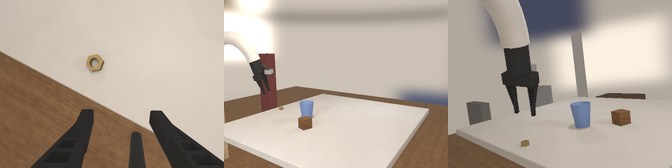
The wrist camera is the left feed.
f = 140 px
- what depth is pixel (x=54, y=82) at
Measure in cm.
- The z-distance from the camera to pixel (x=54, y=82) is 128.1 cm.
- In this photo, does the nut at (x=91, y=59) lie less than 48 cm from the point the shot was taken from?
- Yes
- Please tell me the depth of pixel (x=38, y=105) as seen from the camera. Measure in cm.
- The camera is separated from pixel (x=38, y=105) by 130.5 cm.
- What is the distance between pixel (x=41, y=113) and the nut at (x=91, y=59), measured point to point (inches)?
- A straight line from pixel (x=41, y=113) to the nut at (x=91, y=59) would be 49.7 in long.
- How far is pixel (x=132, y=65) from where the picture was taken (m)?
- The camera is separated from pixel (x=132, y=65) by 0.237 m.
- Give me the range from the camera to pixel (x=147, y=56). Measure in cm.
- Pixel (x=147, y=56) is at a depth of 23.4 cm.
